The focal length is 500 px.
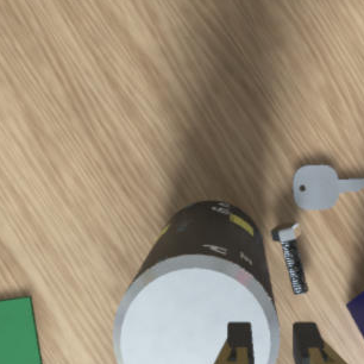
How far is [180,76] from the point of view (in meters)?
0.308

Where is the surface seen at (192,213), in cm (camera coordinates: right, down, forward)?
(0.6, 1.7, 28.2)

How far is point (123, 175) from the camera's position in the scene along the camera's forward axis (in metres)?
0.321

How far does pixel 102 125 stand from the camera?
12.50 inches

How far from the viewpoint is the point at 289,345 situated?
0.326 meters

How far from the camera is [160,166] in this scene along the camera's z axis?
0.317 m

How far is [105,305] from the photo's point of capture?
1.098 feet

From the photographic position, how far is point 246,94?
30.5 centimetres

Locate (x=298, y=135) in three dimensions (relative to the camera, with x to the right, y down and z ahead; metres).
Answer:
(0.072, -0.029, 0.305)

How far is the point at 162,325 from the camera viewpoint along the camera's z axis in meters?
0.202
